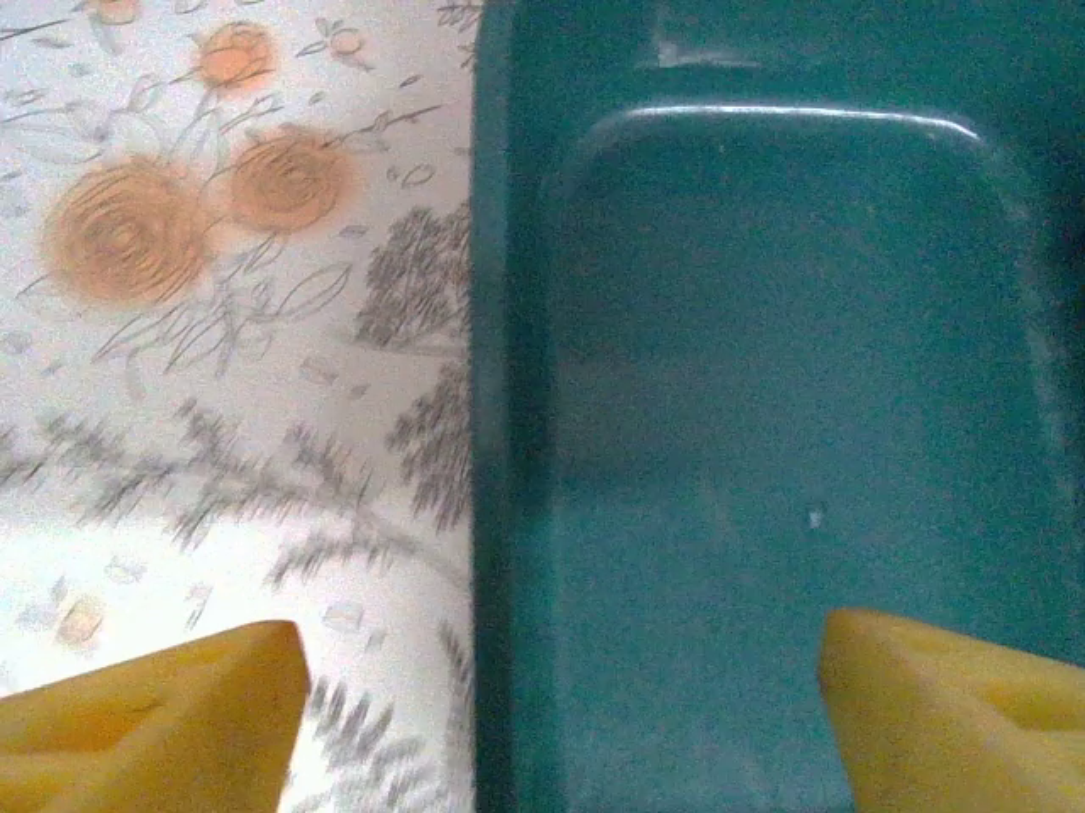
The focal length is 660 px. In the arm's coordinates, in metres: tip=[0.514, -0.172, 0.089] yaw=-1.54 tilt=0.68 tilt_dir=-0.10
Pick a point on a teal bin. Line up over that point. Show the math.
Teal bin: pixel (763, 424)
Going straight down, the gripper lands at: (535, 614)
Offset right in the image ~ 0.058 m
Offset up in the image ~ 0.044 m
Image right, in the arm's axes = (cos(yaw), sin(yaw)) = (cos(-1.54), sin(-1.54)) = (0.031, -1.000)
Image up, in the arm's axes = (-sin(yaw), cos(yaw)) = (1.000, 0.031)
Move = offset right * image right + offset up * image up = 0.058 * (0.031, -1.000) + 0.044 * (1.000, 0.031) = (0.046, -0.057) m
New position = tip + move = (0.514, -0.172) + (0.046, -0.057) = (0.560, -0.229) m
Length of the move = sqrt(0.046**2 + (-0.057)**2) = 0.073 m
Lined up before moving (within 0.02 m)? 0.073 >= 0.02, so no
